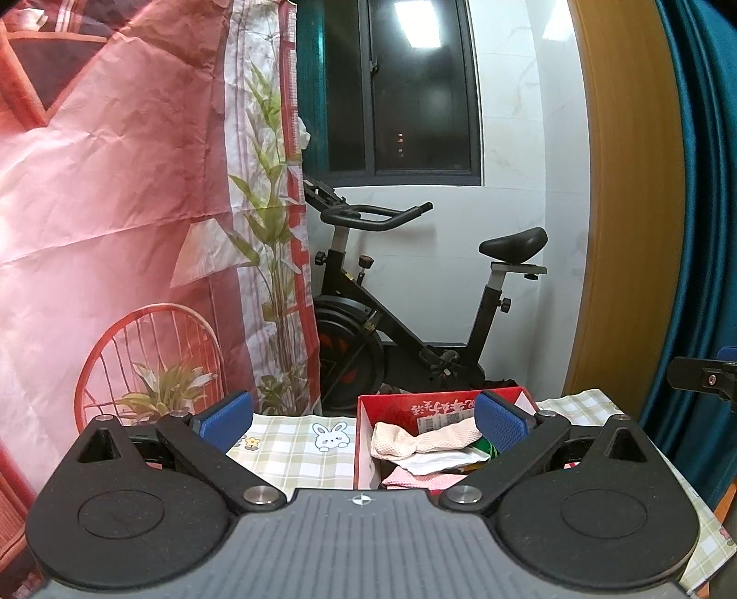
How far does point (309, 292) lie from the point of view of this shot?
119.1 cm

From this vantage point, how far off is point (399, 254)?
148.3 cm

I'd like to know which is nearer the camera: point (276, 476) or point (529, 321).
point (276, 476)

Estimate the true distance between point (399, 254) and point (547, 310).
68.1 cm

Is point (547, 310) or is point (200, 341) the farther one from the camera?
point (547, 310)

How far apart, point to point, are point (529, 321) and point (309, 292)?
96.9 cm

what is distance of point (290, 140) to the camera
97.1 cm

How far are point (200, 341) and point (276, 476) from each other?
33.1 cm

